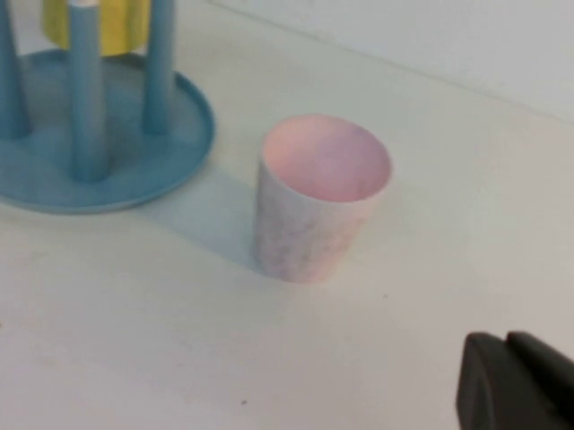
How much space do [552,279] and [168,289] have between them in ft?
0.898

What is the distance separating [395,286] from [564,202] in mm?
200

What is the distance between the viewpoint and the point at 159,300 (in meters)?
0.322

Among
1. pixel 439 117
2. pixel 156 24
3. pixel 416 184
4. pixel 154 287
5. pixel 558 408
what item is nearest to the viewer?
pixel 558 408

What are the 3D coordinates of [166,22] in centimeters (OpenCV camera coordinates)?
(-7.9, -13.6, 36.4)

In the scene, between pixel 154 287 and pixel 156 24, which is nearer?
pixel 154 287

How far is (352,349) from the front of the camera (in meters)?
0.325

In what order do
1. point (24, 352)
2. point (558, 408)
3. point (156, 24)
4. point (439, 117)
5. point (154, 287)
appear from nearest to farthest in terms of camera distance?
point (558, 408) → point (24, 352) → point (154, 287) → point (156, 24) → point (439, 117)

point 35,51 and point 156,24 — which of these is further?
point 35,51

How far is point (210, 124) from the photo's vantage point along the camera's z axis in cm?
43.3

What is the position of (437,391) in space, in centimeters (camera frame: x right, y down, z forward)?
(8.8, 9.6, 31.6)

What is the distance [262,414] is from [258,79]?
321 mm

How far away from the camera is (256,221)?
0.332 m

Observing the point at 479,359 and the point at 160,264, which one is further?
the point at 160,264

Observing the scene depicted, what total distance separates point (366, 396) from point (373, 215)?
0.148 m

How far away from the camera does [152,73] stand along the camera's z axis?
38.8 cm

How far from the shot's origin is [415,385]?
31.6 centimetres

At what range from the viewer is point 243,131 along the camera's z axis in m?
0.448

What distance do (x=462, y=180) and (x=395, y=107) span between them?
4.06 inches

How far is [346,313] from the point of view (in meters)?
0.342

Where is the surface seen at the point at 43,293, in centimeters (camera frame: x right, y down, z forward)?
(-13.7, 3.8, 31.0)

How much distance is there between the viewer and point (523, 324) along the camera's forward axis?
36.4cm

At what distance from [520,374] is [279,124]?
242 millimetres
